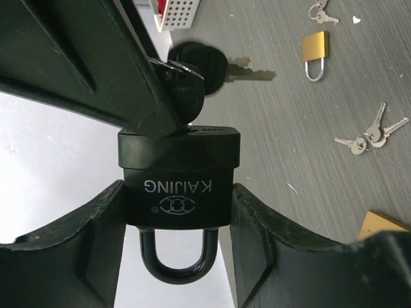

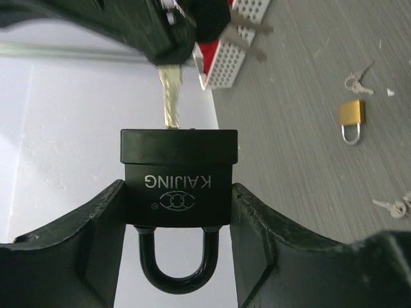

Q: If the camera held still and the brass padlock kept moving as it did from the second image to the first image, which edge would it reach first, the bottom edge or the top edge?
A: The top edge.
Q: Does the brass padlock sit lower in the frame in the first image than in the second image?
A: No.
